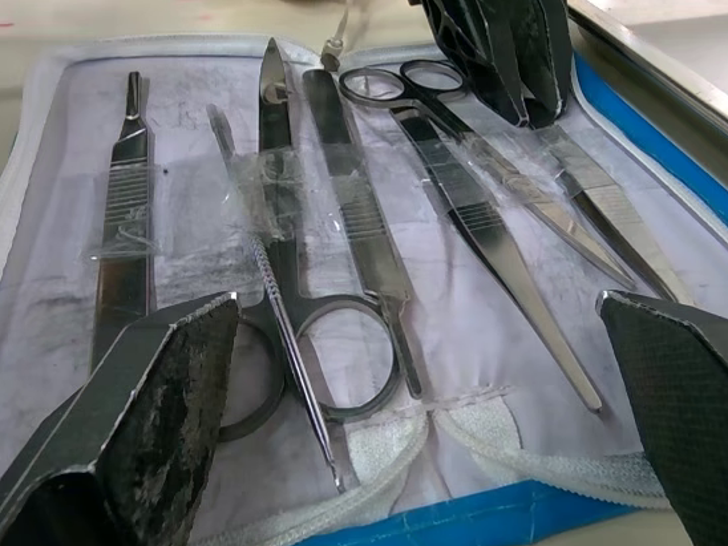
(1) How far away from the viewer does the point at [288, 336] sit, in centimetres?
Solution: 10.6 cm, roughly.
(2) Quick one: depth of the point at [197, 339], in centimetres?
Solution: About 8.0 cm from the camera.
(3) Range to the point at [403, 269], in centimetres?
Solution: Estimated at 12.0 cm.
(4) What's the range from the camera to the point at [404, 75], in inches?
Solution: About 7.2 in.
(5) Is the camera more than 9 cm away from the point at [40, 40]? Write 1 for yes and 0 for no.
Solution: 1
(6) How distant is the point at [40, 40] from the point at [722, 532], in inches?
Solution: I get 10.0 in.
